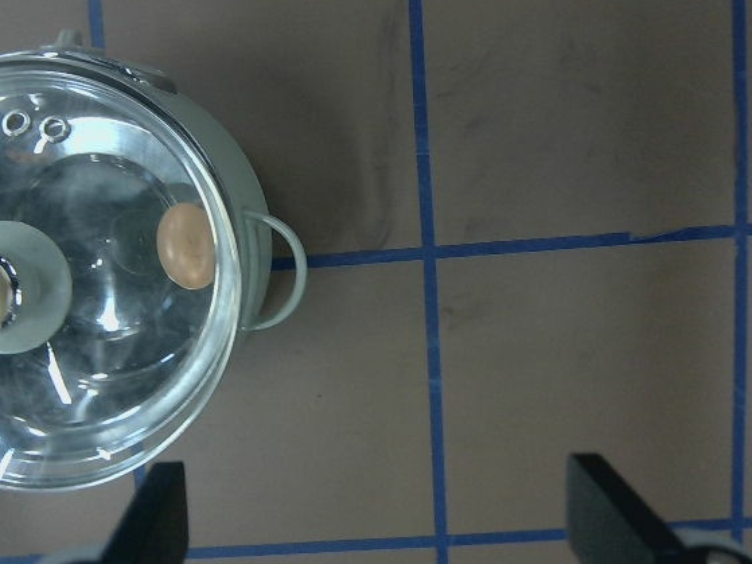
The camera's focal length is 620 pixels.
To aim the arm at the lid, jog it 148 millimetres left and 27 millimetres up.
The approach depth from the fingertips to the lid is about 169 millimetres.
